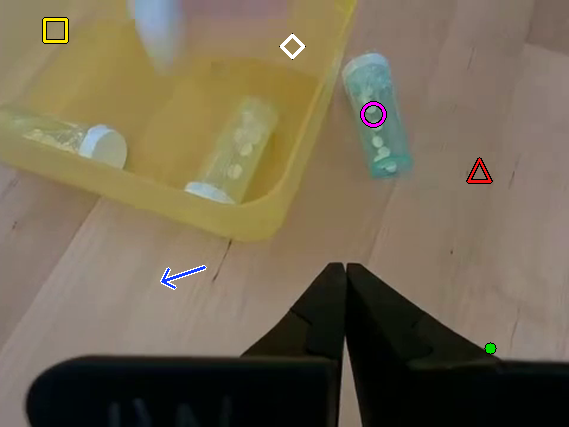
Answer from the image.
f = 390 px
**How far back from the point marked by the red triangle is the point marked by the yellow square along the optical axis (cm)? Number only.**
4.0

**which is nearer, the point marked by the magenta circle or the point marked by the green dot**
point marked by the green dot

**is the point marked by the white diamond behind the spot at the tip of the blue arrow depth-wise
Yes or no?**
Yes

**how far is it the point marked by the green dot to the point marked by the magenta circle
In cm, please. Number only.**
13.3

